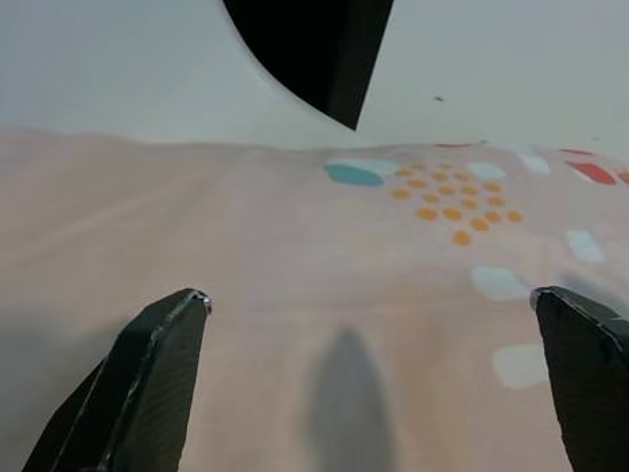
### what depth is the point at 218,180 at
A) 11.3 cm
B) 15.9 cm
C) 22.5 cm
C

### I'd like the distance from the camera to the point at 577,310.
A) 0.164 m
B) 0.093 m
B

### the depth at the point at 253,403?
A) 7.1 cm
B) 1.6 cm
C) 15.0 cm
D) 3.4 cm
C

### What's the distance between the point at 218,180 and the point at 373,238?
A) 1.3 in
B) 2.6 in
B

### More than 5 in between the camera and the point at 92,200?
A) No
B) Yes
B

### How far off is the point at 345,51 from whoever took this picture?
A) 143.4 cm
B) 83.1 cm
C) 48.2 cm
C

